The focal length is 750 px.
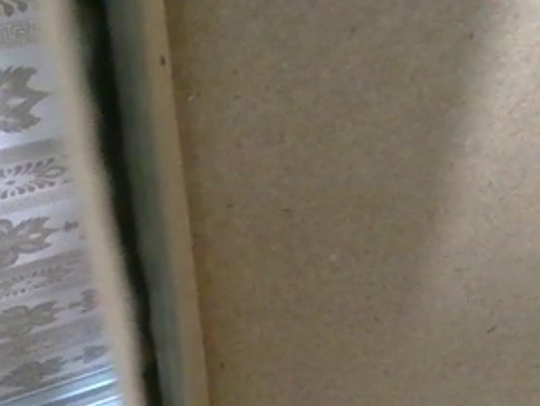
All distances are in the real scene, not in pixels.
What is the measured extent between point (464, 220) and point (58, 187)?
1.157 feet

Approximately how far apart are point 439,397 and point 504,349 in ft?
0.041

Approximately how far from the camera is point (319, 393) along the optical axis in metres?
0.111

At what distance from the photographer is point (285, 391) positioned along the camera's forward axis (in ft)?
0.357

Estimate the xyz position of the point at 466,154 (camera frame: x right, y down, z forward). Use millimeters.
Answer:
(26, -6, 105)

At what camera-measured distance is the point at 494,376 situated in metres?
0.121

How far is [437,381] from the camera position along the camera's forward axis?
0.387 ft

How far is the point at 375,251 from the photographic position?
0.348ft

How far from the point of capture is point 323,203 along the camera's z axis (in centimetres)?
10.0

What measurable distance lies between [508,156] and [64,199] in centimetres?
37.2

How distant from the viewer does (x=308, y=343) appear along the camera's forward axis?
0.108m

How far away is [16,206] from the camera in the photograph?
0.428 metres

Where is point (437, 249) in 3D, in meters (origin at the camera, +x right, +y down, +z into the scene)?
(0.023, 0.007, 0.109)

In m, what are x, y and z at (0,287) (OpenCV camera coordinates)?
(-0.190, 0.059, 0.512)

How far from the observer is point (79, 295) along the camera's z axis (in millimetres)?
581

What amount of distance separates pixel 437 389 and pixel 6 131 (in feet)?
0.976
